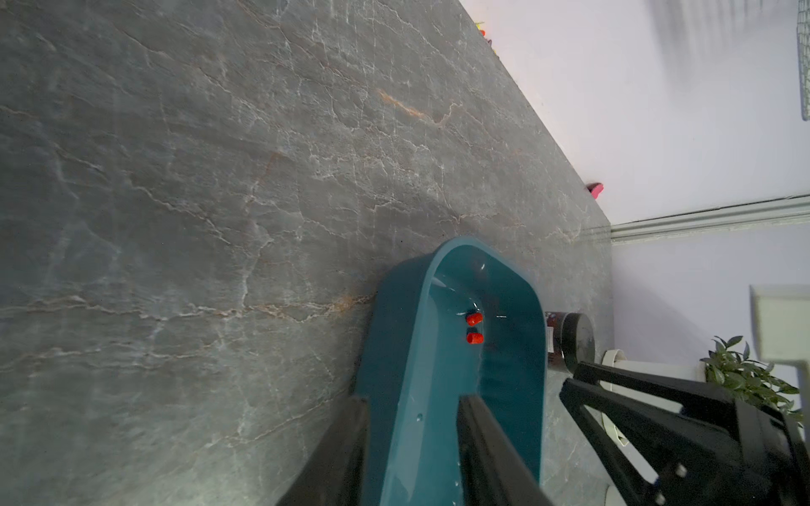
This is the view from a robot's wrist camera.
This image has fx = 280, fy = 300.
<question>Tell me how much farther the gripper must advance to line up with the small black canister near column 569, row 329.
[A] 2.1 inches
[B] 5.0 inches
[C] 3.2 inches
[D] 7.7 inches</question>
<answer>[D] 7.7 inches</answer>
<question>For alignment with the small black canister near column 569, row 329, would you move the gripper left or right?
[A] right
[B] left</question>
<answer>[A] right</answer>
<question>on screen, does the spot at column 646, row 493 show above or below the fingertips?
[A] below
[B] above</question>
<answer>[A] below</answer>
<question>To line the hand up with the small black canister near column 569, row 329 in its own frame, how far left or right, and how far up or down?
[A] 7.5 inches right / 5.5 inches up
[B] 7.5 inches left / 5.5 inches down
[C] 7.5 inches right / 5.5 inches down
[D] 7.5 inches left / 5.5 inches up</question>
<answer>[C] 7.5 inches right / 5.5 inches down</answer>
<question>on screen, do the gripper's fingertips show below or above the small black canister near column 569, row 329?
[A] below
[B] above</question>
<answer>[A] below</answer>
